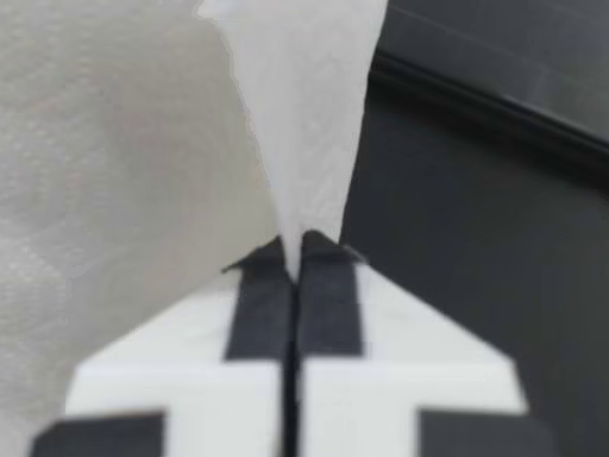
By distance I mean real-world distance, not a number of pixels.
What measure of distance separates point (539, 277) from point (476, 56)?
218mm

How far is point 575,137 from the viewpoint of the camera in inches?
25.17

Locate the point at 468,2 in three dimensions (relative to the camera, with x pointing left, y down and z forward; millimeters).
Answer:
(-133, -183, 626)

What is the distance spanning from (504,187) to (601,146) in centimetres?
12.2

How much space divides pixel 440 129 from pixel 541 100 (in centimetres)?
10.0

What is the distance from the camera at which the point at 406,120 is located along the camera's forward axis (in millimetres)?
604

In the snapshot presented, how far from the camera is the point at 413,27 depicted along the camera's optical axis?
638 millimetres

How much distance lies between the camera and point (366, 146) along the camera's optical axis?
0.560 m

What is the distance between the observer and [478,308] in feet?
1.542

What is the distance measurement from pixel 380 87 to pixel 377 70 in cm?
1.5

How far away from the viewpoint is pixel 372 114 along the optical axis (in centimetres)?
59.5

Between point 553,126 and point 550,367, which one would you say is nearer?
point 550,367

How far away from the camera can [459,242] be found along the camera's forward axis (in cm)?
51.4

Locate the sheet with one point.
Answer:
(306,93)

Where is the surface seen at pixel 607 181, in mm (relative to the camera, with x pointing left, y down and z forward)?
(-249, -39, 629)

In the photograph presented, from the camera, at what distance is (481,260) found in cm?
50.7

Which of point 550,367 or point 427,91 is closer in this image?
point 550,367
